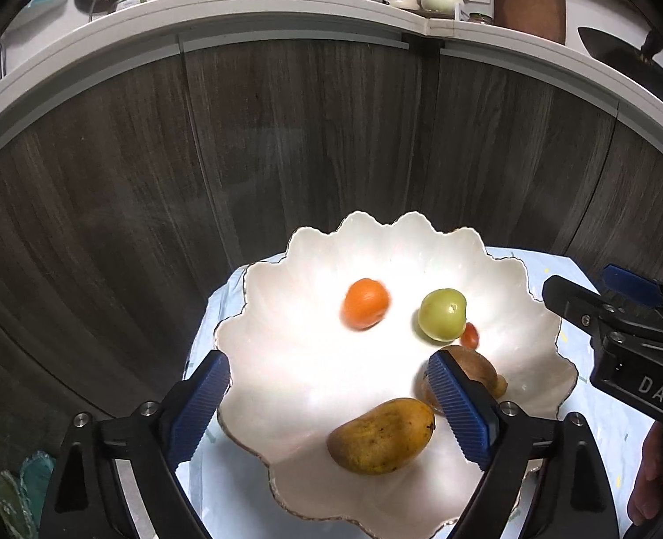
Tell me: pixel x=323, y=247 or pixel x=534, y=402, which is nearer the camera?
Answer: Going with pixel x=534, y=402.
i need the depth for pixel x=534, y=180
Answer: It's roughly 0.360 m from the lens.
In this picture, how far from the camera is pixel x=133, y=128?
Answer: 0.207 m.
Distance of pixel x=162, y=135 from camera < 0.2 m? Yes or no?
Answer: no
